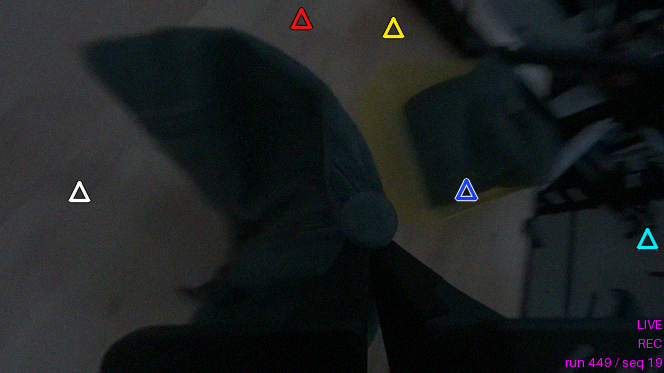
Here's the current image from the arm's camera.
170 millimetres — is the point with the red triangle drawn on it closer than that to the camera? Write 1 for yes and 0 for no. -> 0
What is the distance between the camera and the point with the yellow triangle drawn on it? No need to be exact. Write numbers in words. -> four hundred seventy-nine millimetres
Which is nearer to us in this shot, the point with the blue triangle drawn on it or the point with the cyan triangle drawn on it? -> the point with the blue triangle drawn on it
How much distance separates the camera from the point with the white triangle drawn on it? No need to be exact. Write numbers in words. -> two hundred forty-eight millimetres
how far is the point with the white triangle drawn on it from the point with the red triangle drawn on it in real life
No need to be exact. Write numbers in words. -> two hundred ninety-four millimetres
